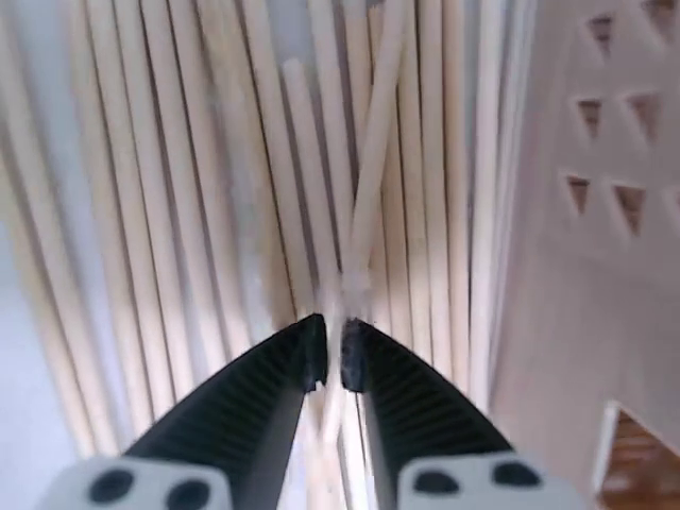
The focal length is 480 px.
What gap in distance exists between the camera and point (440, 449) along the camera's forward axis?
84mm

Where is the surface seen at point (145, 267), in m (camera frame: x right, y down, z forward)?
(-0.057, 0.003, 0.134)

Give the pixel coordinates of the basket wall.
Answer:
(595, 214)

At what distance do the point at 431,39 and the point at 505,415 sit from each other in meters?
0.11

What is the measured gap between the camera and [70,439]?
0.477ft

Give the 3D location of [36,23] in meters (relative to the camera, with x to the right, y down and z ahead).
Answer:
(-0.076, -0.056, 0.116)

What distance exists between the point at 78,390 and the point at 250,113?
95 millimetres

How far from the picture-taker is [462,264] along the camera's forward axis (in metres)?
0.15

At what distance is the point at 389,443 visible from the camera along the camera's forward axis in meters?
0.09

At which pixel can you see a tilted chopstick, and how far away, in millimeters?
(372, 160), 130 millimeters

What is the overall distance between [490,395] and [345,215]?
0.261 ft

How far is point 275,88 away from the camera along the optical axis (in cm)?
12.3

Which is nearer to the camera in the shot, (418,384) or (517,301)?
(418,384)

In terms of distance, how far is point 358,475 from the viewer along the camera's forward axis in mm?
150

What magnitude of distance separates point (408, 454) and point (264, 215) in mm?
75

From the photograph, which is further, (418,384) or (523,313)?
(523,313)

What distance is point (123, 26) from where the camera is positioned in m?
0.12

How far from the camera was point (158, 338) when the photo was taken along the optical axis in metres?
0.14
